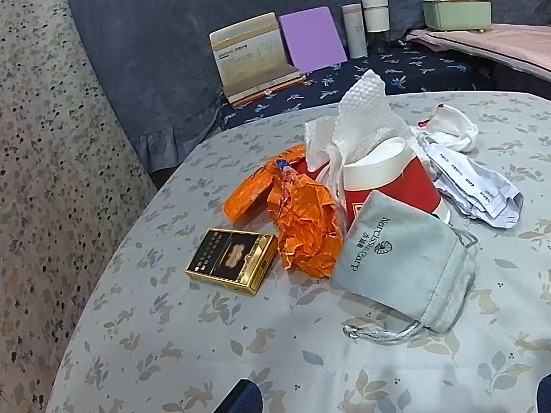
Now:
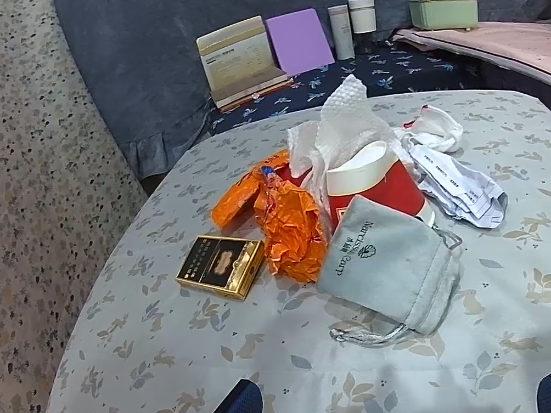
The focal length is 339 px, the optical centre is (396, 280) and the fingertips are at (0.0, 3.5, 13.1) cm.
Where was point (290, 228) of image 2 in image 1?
[305, 222]
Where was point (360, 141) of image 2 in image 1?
[377, 137]
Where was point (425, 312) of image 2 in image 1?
[440, 310]
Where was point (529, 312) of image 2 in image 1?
[544, 313]
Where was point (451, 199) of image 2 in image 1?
[467, 198]
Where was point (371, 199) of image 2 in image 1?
[388, 195]
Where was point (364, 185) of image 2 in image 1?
[381, 180]
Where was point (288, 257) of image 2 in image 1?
[302, 251]
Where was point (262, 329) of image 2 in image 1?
[273, 324]
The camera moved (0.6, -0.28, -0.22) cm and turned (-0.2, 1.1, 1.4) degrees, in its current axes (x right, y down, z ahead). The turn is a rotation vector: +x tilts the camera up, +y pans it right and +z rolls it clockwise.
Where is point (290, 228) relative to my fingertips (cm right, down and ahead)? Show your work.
In image 1: (305, 222)
Lens distortion: small
Without the rotation = (305, 222) rotated by (0.2, -1.1, -1.4) degrees = (297, 223)
Shift in x = 297 - 290 = 7 px, too small to triangulate
Depth by eye ≈ 23.7 cm
Right of the camera ≈ -7.7 cm
Down from the camera ≈ -3.8 cm
Offset = (right, down, depth) - fingertips = (-7.7, -3.8, 23.7) - (0.0, 3.5, 13.1) = (-7.7, -7.3, 10.6) cm
Between the fingers? no
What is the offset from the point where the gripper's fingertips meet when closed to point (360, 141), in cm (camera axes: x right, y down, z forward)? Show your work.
In image 1: (377, 137)
Lens distortion: small
Without the rotation = (377, 137) rotated by (0.2, -1.1, -1.4) degrees = (367, 136)
Shift in x = 367 - 360 = 7 px, too small to triangulate
Depth by eye ≈ 25.4 cm
Right of the camera ≈ -2.9 cm
Down from the camera ≈ -11.1 cm
Offset = (right, down, depth) - fingertips = (-2.9, -11.1, 25.4) - (0.0, 3.5, 13.1) = (-2.9, -14.6, 12.3) cm
Between the fingers? no
